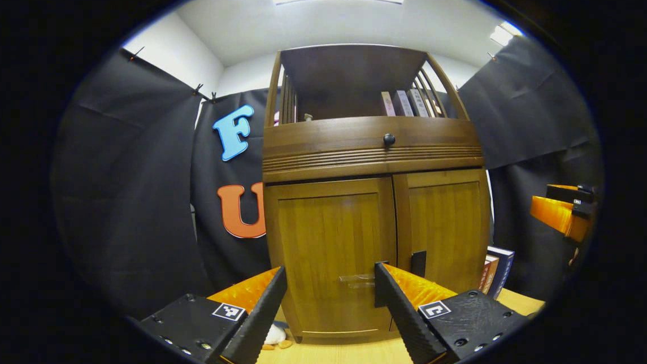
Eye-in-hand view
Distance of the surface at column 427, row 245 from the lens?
It's 31.0 cm away.
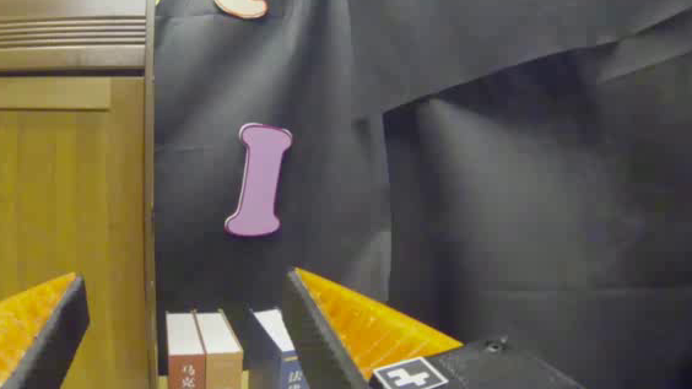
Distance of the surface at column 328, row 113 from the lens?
It's 116.8 cm away.
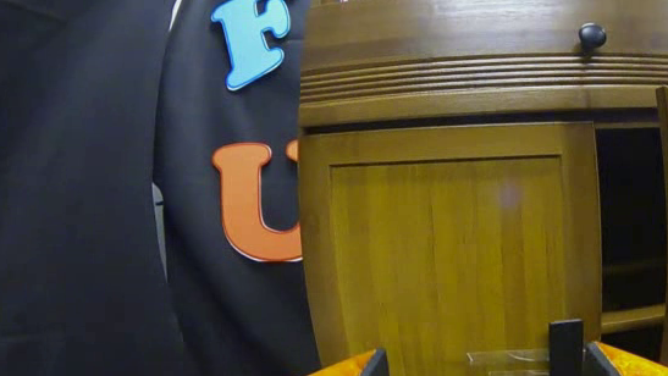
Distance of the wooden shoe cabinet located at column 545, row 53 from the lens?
It's 27.3 cm away.
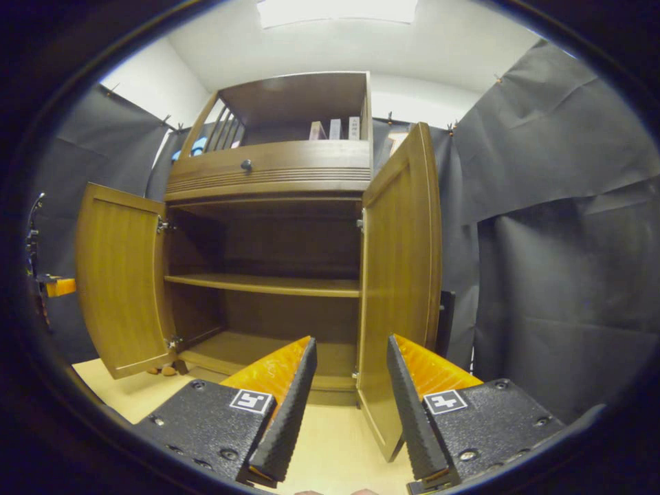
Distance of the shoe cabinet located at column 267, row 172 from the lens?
It's 46.8 cm away.
